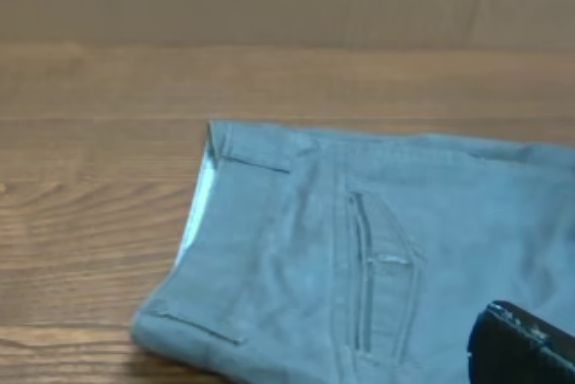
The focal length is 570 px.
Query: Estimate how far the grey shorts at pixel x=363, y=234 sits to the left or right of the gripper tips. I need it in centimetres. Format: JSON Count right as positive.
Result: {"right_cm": 9.9}
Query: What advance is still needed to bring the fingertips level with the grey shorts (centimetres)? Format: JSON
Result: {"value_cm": 22.0}
